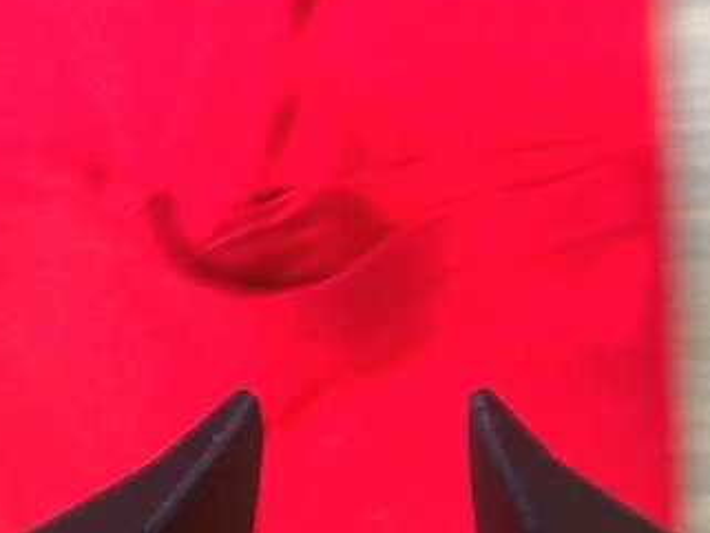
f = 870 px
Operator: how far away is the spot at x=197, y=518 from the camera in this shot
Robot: I'd say 0.10 meters.
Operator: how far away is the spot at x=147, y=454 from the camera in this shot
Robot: I'd say 0.29 meters.
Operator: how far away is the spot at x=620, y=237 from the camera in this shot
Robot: I'd say 0.22 meters.
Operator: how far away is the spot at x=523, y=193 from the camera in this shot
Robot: I'd say 0.23 meters.
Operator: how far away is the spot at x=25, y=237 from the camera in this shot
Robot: I'd say 0.30 meters.
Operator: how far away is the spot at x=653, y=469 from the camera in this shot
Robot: I'd say 0.22 meters.
